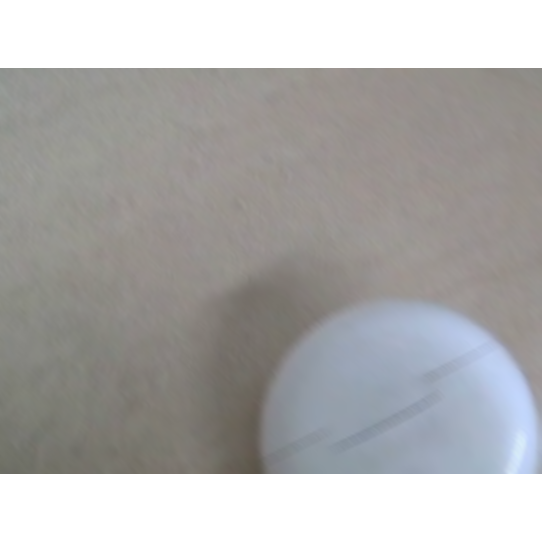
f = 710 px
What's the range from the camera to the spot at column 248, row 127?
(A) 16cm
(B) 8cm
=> A
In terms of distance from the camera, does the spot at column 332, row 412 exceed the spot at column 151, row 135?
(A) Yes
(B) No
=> B
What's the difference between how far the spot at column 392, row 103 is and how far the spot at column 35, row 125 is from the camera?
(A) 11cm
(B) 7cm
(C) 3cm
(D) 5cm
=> D
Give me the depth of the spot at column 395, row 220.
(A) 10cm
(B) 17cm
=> B
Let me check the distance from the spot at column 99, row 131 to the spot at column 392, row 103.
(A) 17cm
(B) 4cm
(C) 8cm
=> C
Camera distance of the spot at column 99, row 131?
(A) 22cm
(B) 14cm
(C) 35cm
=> B
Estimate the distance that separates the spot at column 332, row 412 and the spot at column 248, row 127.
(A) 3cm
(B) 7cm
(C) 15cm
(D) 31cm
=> B
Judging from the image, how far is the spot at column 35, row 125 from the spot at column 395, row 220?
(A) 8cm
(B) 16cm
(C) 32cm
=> A
